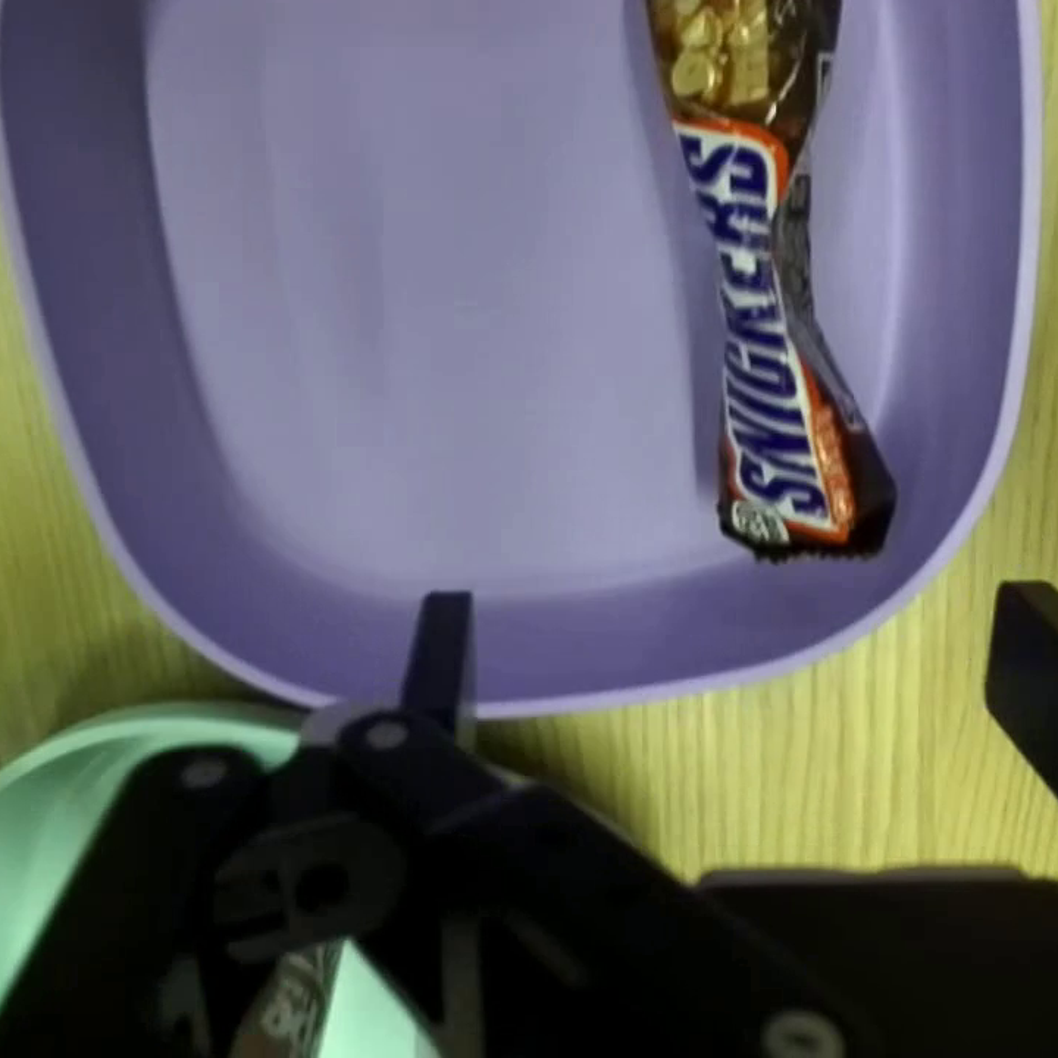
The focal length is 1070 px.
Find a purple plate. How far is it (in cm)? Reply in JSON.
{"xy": [357, 232], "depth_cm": 22.1}
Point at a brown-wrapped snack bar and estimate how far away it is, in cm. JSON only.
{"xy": [742, 49], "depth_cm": 17.9}
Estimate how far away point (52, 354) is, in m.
0.198
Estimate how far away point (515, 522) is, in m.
0.244
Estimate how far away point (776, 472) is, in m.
0.214
